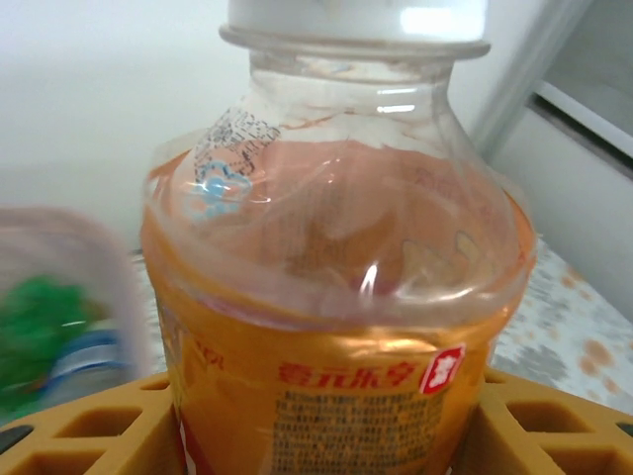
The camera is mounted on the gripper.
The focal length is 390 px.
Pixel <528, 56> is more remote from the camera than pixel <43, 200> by 276 mm.
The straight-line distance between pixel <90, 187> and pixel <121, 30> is 214 mm.
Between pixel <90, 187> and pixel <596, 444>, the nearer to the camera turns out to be pixel <596, 444>.
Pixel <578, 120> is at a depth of 778 mm.
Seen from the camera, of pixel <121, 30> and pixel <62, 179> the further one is pixel <62, 179>.
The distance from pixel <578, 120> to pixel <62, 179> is 916 mm.
